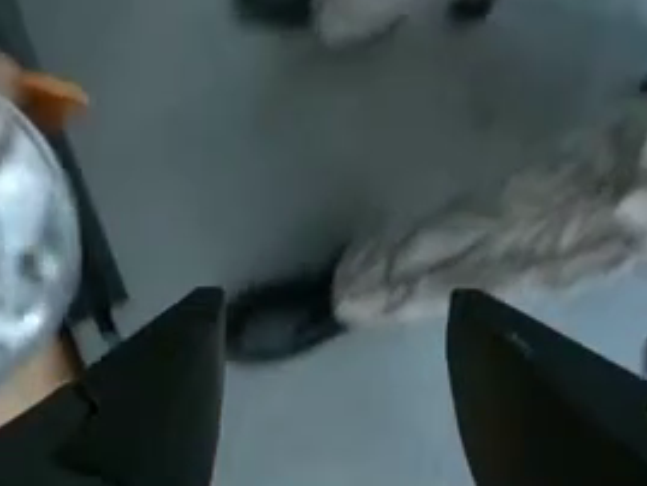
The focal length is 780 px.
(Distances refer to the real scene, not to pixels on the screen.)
**Measure the straight-line distance from pixel [479, 359] to pixel [126, 436].**
about 4.6 centimetres

**What's the z-distance of pixel [325, 198] from the camera?**
about 36.7 centimetres

**What's the range from the camera to pixel [253, 388]?**
about 28.6 centimetres

